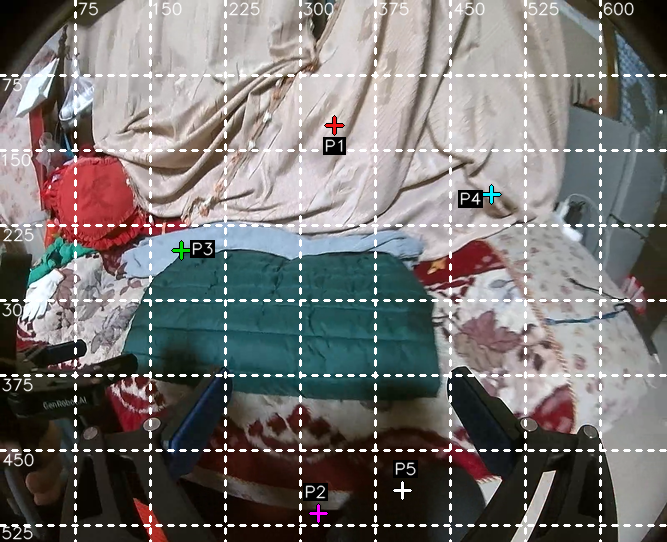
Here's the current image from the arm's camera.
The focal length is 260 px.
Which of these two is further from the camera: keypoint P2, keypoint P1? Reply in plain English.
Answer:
Keypoint P1 is more distant.
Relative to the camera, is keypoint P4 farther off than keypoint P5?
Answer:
Yes.
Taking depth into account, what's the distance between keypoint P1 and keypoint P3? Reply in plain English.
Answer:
Approximately 0.505 m.
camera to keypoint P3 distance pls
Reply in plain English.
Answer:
0.574 m.
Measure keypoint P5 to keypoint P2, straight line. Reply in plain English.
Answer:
0.103 m
